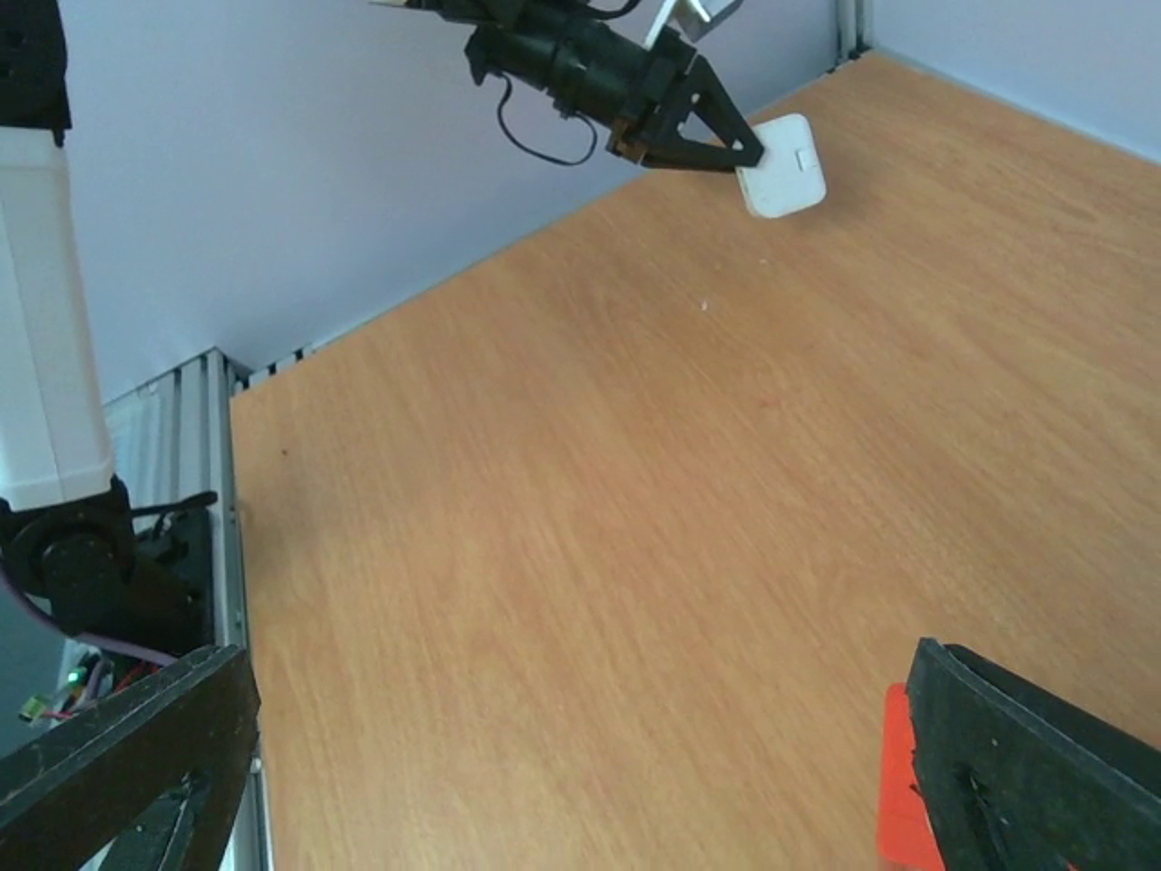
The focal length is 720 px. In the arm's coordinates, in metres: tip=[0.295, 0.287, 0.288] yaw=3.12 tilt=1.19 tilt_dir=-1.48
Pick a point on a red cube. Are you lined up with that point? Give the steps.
Red cube: pixel (895, 779)
Spot straight below the gripper: below the picture
Error right in the picture ≈ 0.057 m
Error up in the picture ≈ 0.034 m
Picture right, in the arm's axes = (cos(yaw), sin(yaw)) = (cos(3.12), sin(3.12)) = (-1.000, 0.022)
Picture up, in the arm's axes = (-sin(yaw), cos(yaw)) = (-0.022, -1.000)
Move = error right × picture right + error up × picture up = 0.057 × (-1.000, 0.022) + 0.034 × (-0.022, -1.000) = (-0.058, -0.033) m
Goal = tip + move = (0.295, 0.287) + (-0.058, -0.033) = (0.237, 0.254) m
Distance to move = √((-0.058)² + (-0.033)²) = 0.067 m
Lined up (within 0.02 m)? 0.067 ≥ 0.02, so no
